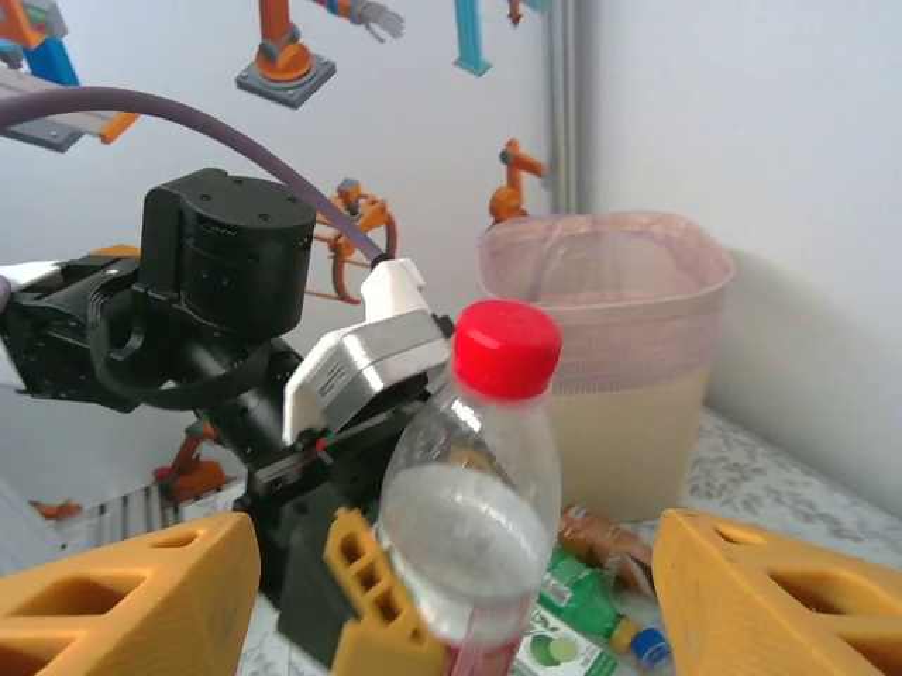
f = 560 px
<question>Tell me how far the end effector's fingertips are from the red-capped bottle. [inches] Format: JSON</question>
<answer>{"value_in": 3.3}</answer>
